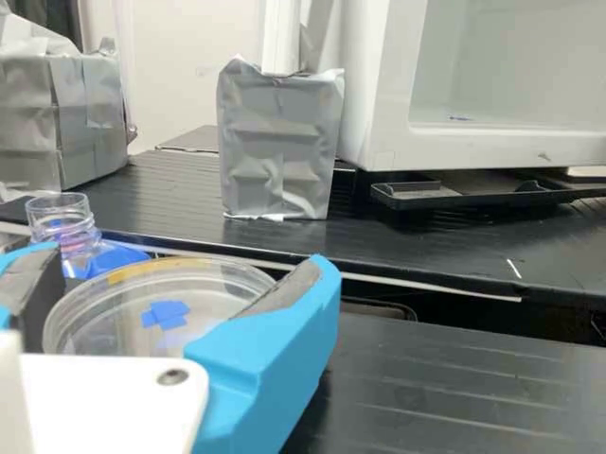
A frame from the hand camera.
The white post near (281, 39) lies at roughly 29.3cm from the camera.
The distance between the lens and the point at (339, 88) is 30.8cm.
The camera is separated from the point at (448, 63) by 63.1cm.
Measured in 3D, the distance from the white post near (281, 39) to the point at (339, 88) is 5.3cm.
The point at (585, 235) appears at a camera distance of 34.5cm.
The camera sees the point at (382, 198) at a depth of 32.5cm.
